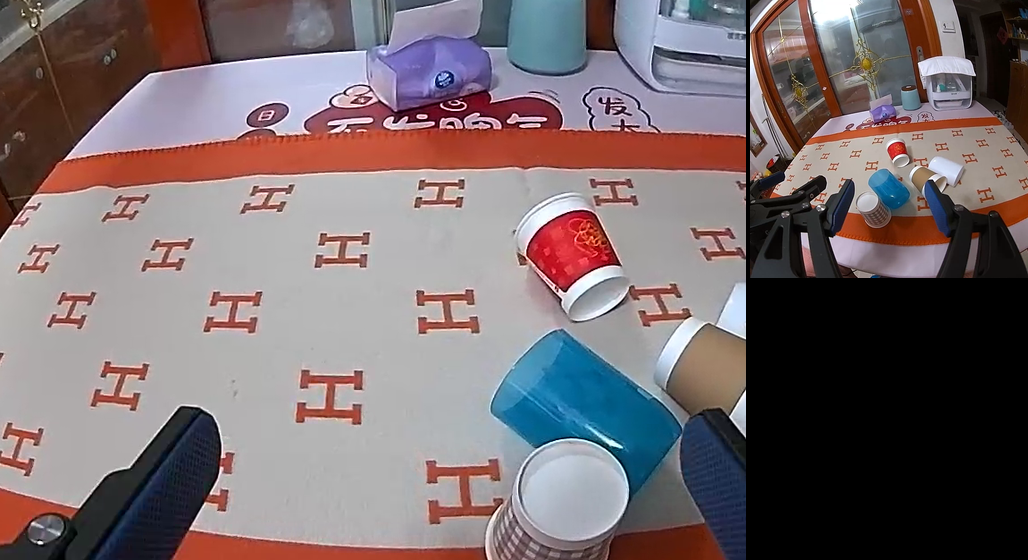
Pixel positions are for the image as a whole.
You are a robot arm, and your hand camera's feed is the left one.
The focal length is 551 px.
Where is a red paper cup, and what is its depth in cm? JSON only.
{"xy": [572, 255], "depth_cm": 38.5}
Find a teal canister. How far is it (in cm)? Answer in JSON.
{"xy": [547, 20], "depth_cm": 66.9}
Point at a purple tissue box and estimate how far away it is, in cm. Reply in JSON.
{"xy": [429, 72], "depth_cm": 63.6}
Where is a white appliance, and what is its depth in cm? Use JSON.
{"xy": [710, 9], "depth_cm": 60.8}
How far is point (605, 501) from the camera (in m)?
0.22
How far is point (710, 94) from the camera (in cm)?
69.2
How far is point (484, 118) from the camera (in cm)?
63.6
